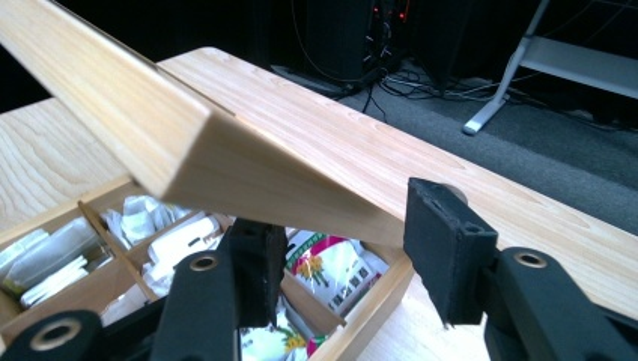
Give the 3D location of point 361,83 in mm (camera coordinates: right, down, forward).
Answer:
(248, -549, 1826)

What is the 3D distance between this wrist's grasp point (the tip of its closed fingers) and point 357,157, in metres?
0.322

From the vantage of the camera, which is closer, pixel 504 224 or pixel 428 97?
pixel 504 224

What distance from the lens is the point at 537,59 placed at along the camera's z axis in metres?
1.606

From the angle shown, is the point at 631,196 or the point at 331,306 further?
the point at 631,196

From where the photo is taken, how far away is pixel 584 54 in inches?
59.48

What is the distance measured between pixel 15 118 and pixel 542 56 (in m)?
1.978

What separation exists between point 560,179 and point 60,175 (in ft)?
5.616

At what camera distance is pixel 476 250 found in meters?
0.070

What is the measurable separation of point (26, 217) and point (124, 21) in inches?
48.37

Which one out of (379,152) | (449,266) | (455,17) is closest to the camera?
(449,266)

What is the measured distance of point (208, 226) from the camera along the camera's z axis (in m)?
0.254

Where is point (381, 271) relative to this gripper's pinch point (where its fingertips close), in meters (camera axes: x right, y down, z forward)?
(0.039, 0.060, 0.135)

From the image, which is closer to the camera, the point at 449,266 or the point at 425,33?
the point at 449,266

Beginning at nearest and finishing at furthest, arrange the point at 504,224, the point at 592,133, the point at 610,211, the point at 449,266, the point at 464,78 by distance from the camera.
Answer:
the point at 449,266, the point at 504,224, the point at 610,211, the point at 592,133, the point at 464,78

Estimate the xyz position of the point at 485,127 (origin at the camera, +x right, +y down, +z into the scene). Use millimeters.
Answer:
(872, -283, 1691)

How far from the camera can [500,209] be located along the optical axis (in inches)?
14.65

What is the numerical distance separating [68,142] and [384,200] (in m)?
0.411

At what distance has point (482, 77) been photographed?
2010mm

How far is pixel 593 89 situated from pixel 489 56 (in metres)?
0.550

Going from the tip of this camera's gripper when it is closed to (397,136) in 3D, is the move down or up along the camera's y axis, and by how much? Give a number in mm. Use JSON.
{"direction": "up", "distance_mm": 73}

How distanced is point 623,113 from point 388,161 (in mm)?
2017

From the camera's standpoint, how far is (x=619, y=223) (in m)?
1.246

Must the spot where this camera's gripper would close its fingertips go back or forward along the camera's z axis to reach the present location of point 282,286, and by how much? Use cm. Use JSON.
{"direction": "forward", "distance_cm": 11.6}

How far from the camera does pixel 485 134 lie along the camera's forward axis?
1.646 meters

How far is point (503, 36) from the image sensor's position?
71.19 inches

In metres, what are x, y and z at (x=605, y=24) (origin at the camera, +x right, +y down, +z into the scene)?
(1.341, -0.730, 1.514)
